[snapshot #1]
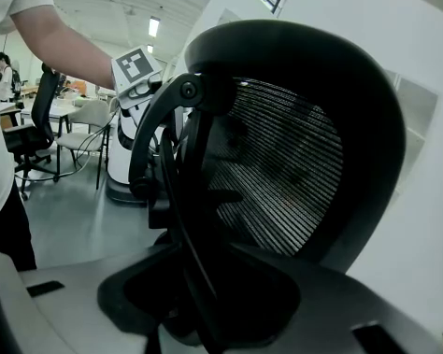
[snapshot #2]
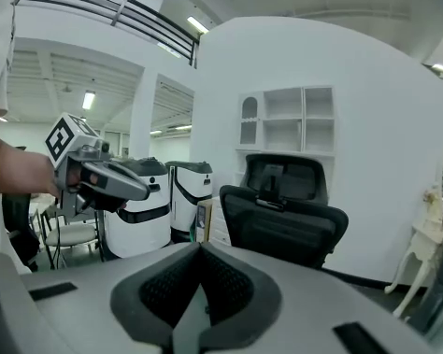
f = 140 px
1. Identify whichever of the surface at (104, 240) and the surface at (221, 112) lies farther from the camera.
The surface at (221, 112) is the more distant one.
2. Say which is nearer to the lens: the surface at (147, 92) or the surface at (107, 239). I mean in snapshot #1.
The surface at (147, 92) is the nearer one.
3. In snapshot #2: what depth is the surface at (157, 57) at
The depth is 1529 mm.
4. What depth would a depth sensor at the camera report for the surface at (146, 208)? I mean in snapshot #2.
Roughly 1030 mm.
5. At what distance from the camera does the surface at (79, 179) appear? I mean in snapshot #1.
Roughly 1043 mm.
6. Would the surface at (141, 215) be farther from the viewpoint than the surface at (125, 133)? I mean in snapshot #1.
yes
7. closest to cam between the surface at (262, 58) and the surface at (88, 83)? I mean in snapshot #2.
The surface at (262, 58), by the look of it.
